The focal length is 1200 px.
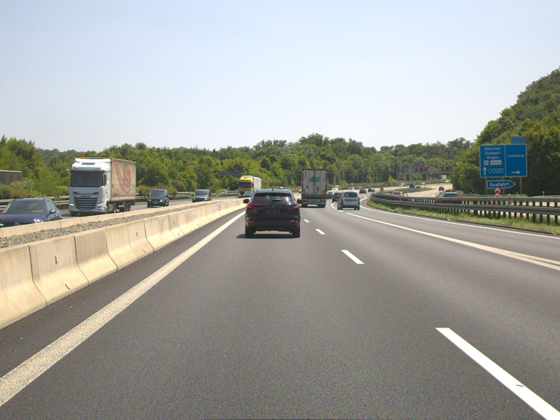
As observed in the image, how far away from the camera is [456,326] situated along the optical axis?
13832mm

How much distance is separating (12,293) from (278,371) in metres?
4.74

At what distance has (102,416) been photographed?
8156 millimetres

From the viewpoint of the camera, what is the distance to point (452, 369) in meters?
10.6

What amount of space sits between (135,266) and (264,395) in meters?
14.9

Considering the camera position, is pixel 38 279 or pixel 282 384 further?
pixel 38 279

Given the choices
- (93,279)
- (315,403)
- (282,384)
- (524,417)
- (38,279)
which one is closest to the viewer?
(524,417)

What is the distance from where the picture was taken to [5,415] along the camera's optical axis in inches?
326

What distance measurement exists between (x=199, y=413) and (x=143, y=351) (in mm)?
3333

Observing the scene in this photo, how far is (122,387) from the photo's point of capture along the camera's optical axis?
30.5ft

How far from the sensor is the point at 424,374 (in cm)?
1009

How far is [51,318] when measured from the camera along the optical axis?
14.4 metres

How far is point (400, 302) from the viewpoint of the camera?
1679cm

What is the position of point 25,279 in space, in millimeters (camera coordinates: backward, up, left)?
(-14646, -843, 3103)

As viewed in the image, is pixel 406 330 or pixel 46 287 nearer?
pixel 406 330

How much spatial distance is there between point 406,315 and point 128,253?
9823mm

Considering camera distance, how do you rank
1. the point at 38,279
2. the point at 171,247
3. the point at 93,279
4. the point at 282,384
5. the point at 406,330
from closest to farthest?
the point at 282,384, the point at 406,330, the point at 38,279, the point at 93,279, the point at 171,247

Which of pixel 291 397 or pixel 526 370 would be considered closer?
pixel 291 397

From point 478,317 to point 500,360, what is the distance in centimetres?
379

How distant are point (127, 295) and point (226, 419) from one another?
960 centimetres

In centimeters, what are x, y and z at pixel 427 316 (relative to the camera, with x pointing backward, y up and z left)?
(-1490, -132, -183)

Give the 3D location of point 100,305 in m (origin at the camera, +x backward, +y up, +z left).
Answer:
(-16.13, -1.28, 2.41)

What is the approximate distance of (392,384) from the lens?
9659mm
